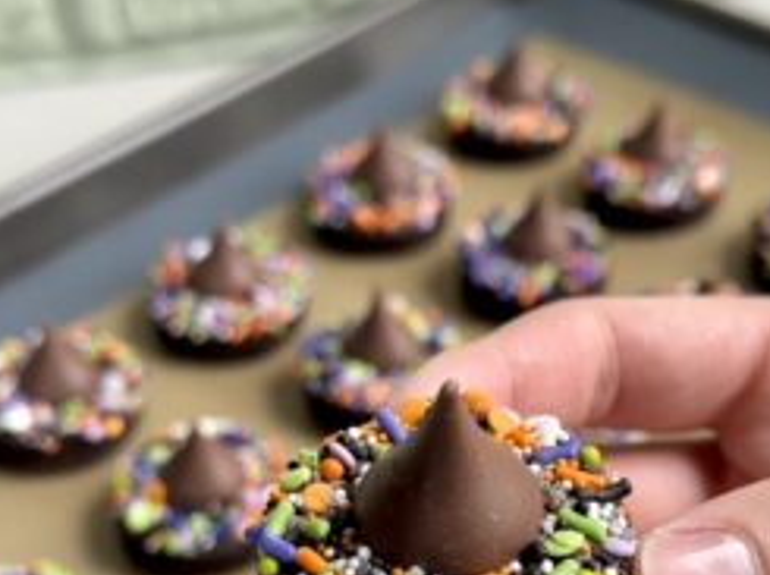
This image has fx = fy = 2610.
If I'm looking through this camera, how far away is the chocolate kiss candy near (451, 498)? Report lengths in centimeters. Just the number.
30.6
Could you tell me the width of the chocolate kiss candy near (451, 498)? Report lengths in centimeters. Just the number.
2.2
